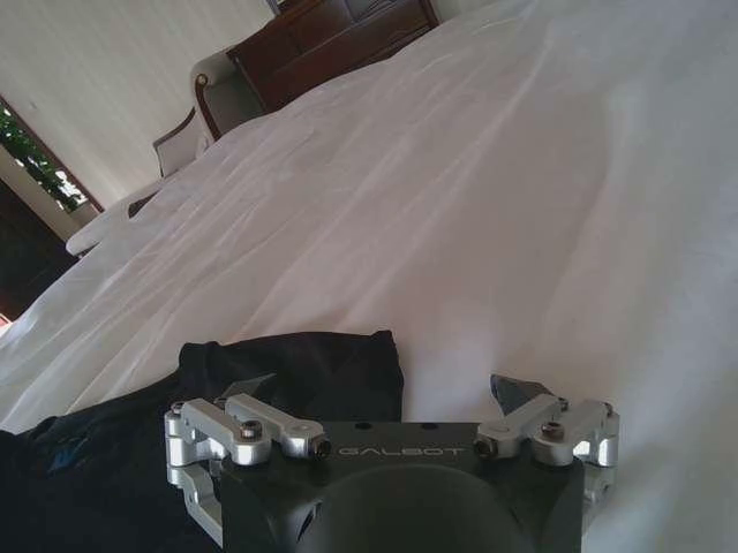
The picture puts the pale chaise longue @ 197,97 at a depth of 2.6 meters.
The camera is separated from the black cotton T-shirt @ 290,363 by 0.3 meters.
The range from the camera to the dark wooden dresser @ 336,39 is 2.5 meters.
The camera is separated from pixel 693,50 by 0.3 meters.
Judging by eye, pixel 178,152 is 3.5 meters from the camera.
